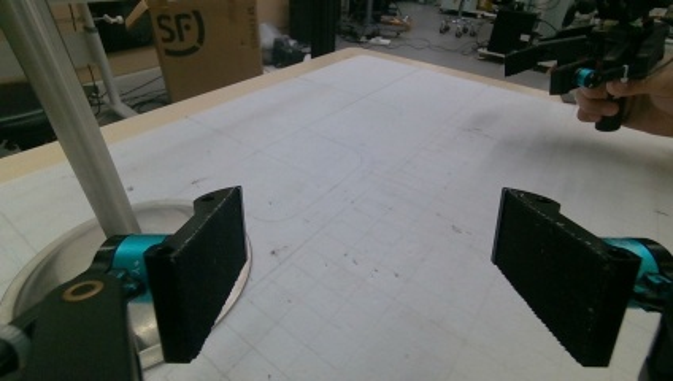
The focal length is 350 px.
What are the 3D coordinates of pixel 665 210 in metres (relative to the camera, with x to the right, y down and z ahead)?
(0.303, 0.018, 0.315)

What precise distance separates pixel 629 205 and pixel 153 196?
0.435 m

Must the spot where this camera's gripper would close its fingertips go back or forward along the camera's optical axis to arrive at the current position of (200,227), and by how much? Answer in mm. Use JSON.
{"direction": "back", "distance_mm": 41}

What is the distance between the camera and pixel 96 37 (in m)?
1.644

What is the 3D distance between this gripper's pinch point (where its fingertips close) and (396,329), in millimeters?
125

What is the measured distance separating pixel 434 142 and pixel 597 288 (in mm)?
352

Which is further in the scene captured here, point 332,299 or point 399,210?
point 399,210

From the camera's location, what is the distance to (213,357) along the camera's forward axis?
7.48 inches

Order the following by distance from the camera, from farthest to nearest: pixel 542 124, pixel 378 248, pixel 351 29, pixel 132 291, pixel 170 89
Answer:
pixel 351 29 > pixel 170 89 > pixel 542 124 > pixel 378 248 > pixel 132 291

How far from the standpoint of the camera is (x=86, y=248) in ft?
0.780

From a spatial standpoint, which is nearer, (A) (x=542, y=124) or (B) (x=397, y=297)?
(B) (x=397, y=297)

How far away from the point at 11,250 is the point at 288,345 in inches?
8.53

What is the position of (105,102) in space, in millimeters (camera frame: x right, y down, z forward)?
(-1292, -493, 1911)

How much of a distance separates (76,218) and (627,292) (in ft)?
1.108

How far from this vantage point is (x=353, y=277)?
239mm

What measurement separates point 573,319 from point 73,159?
0.705ft

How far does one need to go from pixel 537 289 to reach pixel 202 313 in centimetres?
7.7

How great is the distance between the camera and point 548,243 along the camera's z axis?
7.9cm

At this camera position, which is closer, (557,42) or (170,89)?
(557,42)

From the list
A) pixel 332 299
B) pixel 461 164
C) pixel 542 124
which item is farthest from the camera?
pixel 542 124

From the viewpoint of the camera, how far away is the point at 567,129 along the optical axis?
45.0 cm

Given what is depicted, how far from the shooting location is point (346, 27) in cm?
351.4

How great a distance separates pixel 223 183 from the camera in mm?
320

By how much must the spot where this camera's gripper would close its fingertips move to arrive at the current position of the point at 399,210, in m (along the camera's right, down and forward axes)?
(0.044, 0.010, 0.185)

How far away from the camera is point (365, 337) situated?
0.669ft

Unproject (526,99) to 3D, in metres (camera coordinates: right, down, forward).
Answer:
(0.293, -0.141, 0.530)

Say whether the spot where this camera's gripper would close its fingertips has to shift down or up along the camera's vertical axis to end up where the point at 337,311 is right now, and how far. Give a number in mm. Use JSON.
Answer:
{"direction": "down", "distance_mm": 69}
